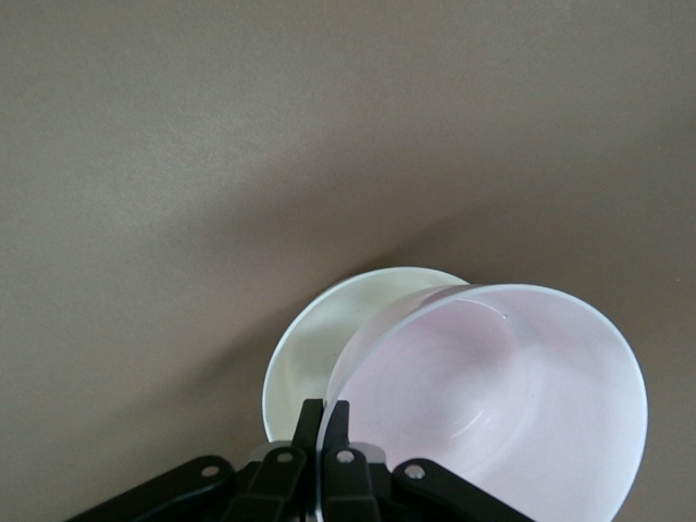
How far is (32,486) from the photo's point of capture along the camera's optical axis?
0.692ft

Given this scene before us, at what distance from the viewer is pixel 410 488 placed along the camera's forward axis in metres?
0.103

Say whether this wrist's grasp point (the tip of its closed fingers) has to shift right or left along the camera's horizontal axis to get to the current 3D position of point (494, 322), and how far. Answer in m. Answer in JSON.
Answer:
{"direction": "right", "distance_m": 0.072}

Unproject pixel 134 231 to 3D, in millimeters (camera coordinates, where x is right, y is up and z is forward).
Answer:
(-103, 16, 199)

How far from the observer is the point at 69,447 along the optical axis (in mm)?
211

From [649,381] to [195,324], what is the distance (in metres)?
0.289

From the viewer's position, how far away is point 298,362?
218mm

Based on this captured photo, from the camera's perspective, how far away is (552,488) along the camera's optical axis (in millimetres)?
162

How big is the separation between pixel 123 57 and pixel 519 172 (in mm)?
205

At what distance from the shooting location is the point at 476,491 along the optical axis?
0.102 metres

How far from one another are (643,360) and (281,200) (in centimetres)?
25.4

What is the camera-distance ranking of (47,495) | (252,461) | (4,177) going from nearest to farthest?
(252,461) < (4,177) < (47,495)

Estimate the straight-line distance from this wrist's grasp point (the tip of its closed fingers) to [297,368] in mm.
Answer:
57

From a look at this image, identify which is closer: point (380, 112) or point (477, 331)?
point (477, 331)

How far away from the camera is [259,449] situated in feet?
0.418

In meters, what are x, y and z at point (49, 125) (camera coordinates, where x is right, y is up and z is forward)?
(-0.134, 0.062, 0.185)

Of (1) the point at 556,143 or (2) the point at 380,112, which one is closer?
(2) the point at 380,112

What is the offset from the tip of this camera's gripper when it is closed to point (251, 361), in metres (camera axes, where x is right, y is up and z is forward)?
(-0.042, 0.012, 0.058)

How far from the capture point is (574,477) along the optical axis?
0.518 ft

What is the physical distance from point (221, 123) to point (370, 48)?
8.2 cm

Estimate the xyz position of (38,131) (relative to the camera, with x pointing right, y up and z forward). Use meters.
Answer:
(-0.138, 0.060, 0.185)

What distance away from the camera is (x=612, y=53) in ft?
0.768

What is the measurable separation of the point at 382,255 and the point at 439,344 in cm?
5.9

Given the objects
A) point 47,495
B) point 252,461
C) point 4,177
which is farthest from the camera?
point 47,495

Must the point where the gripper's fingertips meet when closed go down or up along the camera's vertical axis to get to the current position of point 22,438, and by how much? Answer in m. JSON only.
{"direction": "down", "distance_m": 0.023}

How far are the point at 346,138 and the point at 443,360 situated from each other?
0.117m
